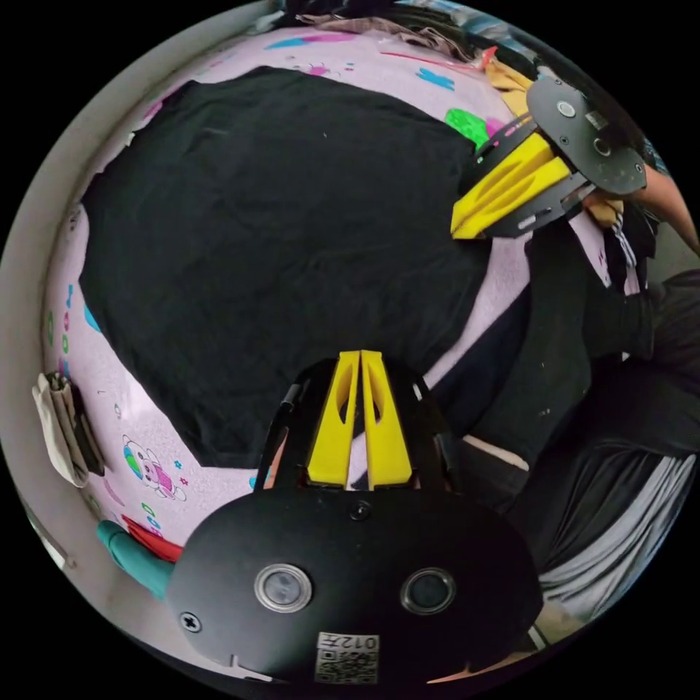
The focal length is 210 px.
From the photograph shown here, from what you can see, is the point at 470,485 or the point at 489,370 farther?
the point at 489,370

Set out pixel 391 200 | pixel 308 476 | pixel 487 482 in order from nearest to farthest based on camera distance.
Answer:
pixel 308 476 < pixel 487 482 < pixel 391 200

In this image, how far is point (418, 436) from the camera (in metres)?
0.074

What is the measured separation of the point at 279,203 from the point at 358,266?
0.100m

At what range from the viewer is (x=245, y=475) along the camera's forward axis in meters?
0.206

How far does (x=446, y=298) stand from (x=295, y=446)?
186 mm

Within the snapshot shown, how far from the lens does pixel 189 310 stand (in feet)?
0.545

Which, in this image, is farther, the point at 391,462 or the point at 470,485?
the point at 470,485

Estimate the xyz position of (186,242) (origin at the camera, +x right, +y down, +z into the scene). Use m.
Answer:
(-0.175, -0.118, 0.152)

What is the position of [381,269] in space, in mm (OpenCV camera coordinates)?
(25, -78, 177)

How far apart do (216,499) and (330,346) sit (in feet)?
0.910

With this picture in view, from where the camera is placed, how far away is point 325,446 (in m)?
0.070

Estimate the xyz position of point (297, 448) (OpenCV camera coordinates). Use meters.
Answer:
(-0.021, 0.033, 0.069)

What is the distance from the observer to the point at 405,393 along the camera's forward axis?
0.093 m

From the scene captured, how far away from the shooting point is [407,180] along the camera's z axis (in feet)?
0.536

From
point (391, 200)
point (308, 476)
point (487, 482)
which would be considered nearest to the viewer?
point (308, 476)

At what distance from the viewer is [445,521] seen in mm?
42

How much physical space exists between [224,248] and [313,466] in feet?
0.664

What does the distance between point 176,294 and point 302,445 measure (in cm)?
21.3

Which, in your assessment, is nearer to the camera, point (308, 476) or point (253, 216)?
point (308, 476)

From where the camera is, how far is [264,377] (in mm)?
186

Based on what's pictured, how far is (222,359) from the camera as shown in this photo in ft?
0.585

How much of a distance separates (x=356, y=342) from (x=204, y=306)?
154 millimetres
